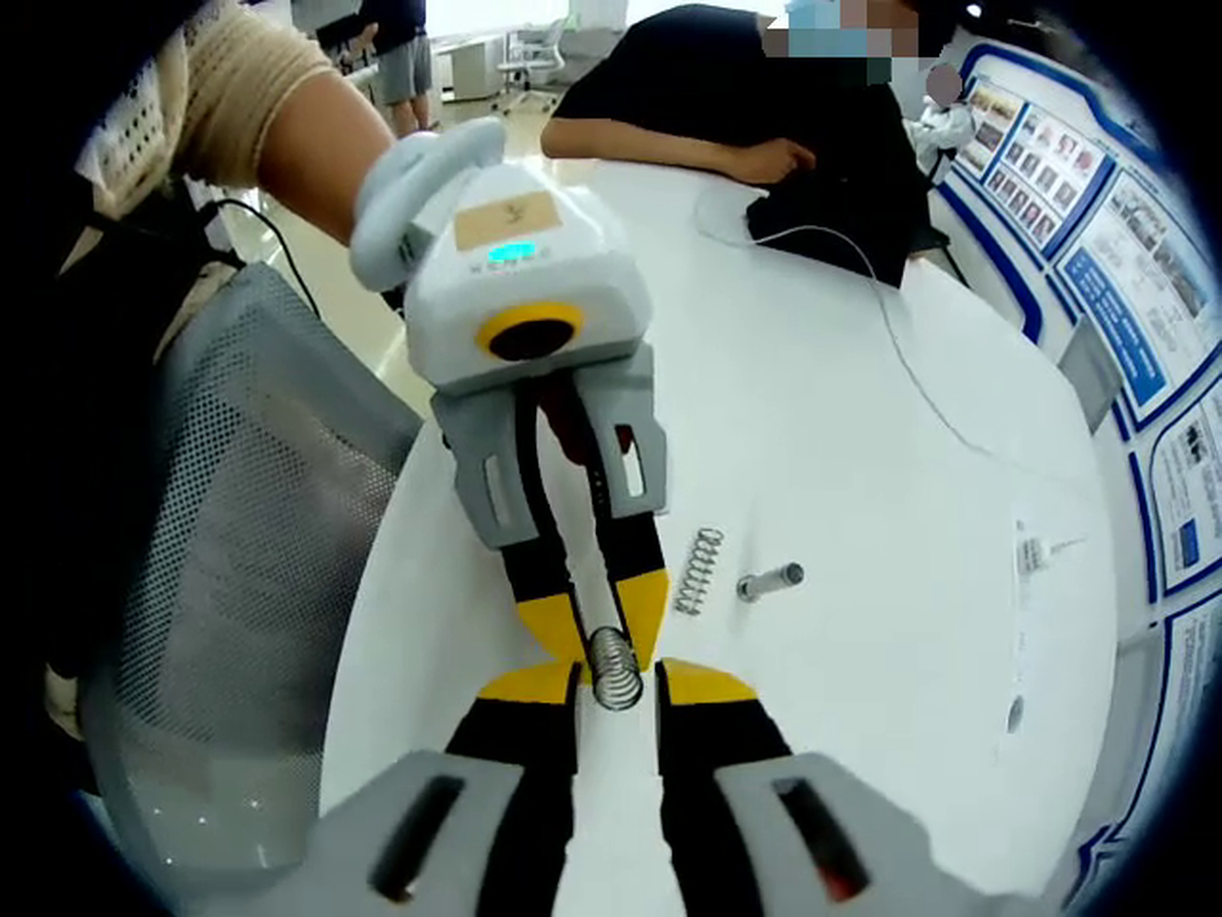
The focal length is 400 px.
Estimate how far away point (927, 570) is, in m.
0.25
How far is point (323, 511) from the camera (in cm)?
21.3
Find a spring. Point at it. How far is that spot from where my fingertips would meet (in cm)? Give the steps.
Where the fingertips would meet: pixel (631, 656), depth ~ 12.5 cm
Spring: pixel (697, 572), depth ~ 23.5 cm
Forward = object depth - fingertip depth = 23.5 - 12.5 = 11.0 cm
Right of the fingertips ~ 4.3 cm
Down from the fingertips ~ -0.1 cm
Straight-line distance = sqrt(forward**2 + right**2 + down**2) = sqrt(11.0**2 + 4.3**2 + (-0.1)**2) = 11.8 cm
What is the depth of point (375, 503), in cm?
25.8
